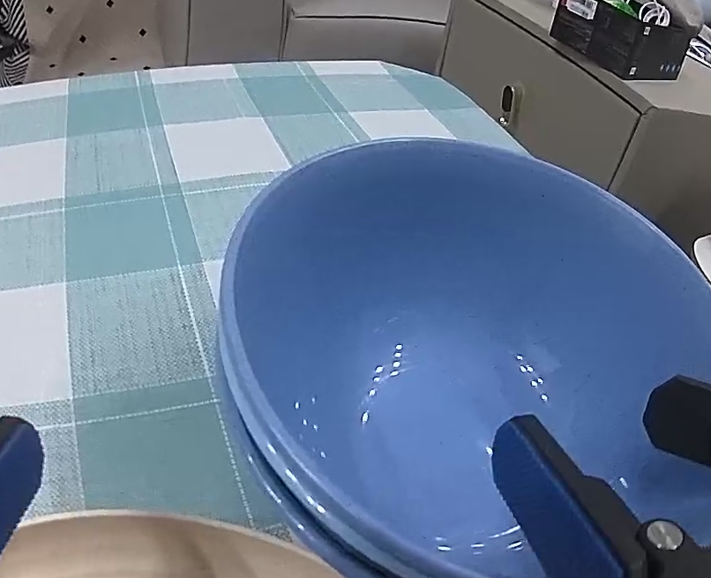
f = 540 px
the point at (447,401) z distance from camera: 0.22 metres
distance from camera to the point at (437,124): 0.45 metres
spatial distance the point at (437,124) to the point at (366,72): 0.10 metres
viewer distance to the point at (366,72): 0.50 metres
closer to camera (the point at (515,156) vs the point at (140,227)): the point at (515,156)
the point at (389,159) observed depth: 0.20 metres
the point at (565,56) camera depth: 0.60 metres
